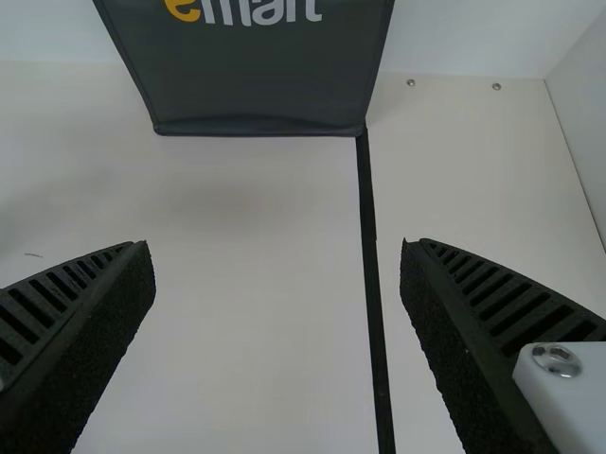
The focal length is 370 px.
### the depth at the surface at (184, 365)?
0.398 m

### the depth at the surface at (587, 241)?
0.486 m

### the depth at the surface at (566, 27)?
0.525 m

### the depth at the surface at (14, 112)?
0.531 m

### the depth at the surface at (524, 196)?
0.510 m

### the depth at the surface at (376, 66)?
0.428 m

